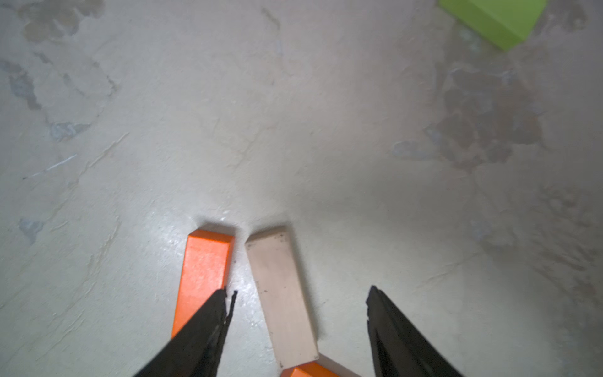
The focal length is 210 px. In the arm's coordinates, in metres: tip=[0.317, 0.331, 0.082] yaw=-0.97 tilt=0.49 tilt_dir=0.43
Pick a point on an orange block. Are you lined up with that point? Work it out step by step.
Orange block: pixel (208, 252)
Where the gripper would land: (292, 267)
Gap right in the picture ≈ -0.056 m
Gap up in the picture ≈ 0.010 m
Picture right, in the arm's axes = (cos(yaw), sin(yaw)) = (cos(-0.97), sin(-0.97)) = (0.565, -0.825)
Picture up, in the arm's axes = (-sin(yaw), cos(yaw)) = (0.825, 0.565)
Move = gap right × picture right + gap up × picture up = -0.056 × (0.565, -0.825) + 0.010 × (0.825, 0.565) = (-0.023, 0.052) m
Target = tip + move = (0.317, 0.331) + (-0.023, 0.052) = (0.294, 0.383) m
Length of the move = √((-0.023)² + 0.052²) = 0.057 m
Lined up (within 0.02 m)? 0.057 ≥ 0.02, so no
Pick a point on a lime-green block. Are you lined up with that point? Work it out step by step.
Lime-green block: pixel (503, 20)
Where the gripper would land: (292, 267)
Gap right in the picture ≈ 0.137 m
Gap up in the picture ≈ 0.156 m
Picture right, in the arm's axes = (cos(yaw), sin(yaw)) = (cos(-0.97), sin(-0.97)) = (0.565, -0.825)
Picture up, in the arm's axes = (-sin(yaw), cos(yaw)) = (0.825, 0.565)
Move = gap right × picture right + gap up × picture up = 0.137 × (0.565, -0.825) + 0.156 × (0.825, 0.565) = (0.206, -0.025) m
Target = tip + move = (0.317, 0.331) + (0.206, -0.025) = (0.523, 0.306) m
Length of the move = √(0.206² + (-0.025)²) = 0.208 m
Lined up (within 0.02 m)? 0.208 ≥ 0.02, so no
